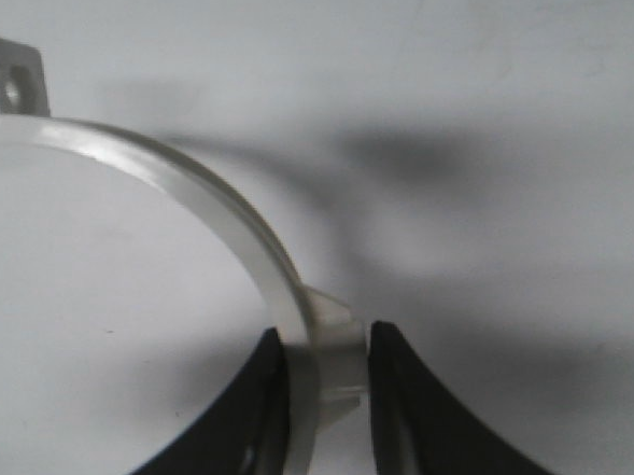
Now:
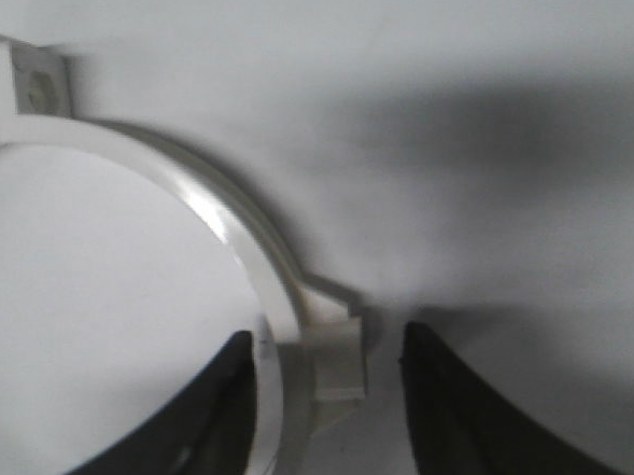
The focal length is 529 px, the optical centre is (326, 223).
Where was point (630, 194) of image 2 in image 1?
[373, 219]
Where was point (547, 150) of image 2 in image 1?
[316, 188]
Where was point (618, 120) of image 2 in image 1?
[362, 168]
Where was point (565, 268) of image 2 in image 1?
[332, 273]
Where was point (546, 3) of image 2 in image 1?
[310, 86]
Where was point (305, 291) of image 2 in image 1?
moved
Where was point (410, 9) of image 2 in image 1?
[215, 86]
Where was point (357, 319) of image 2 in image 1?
moved
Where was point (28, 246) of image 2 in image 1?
out of view
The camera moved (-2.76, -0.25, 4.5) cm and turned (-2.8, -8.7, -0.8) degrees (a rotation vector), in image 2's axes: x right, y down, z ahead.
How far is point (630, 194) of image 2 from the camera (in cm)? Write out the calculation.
Match in image 1: (373, 219)
Lens distortion: small
Without the rotation = (373, 219) rotated by (2.8, 8.7, 0.8) degrees = (456, 194)
Parallax in x = 456 - 630 = -174 px
Pixels from centre = 456 - 326 = 130 px
Depth = (focal length * move right - pixels from centre * move ahead) / parallax = (529 * (-2.76) - 130 * 4.5) / (-174) = (-1460.04 - 585) / (-174) = -2045.04 / (-174) = 11.8 cm
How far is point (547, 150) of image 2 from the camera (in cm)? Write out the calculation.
Match in image 1: (316, 188)
Lens distortion: small
Without the rotation = (316, 188) rotated by (2.8, 8.7, 0.8) degrees = (398, 162)
Parallax in x = 398 - 547 = -149 px
Pixels from centre = 398 - 326 = 72 px
Depth = (focal length * move right - pixels from centre * move ahead) / parallax = (529 * (-2.76) - 72 * 4.5) / (-149) = (-1460.04 - 324) / (-149) = -1784.04 / (-149) = 12.0 cm
